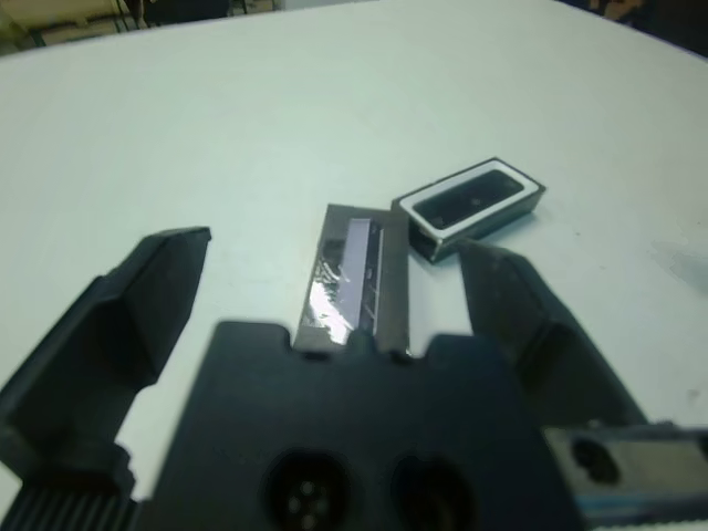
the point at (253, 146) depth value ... 11.6 in
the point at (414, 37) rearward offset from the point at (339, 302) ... 13.0 in
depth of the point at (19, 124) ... 12.6 in
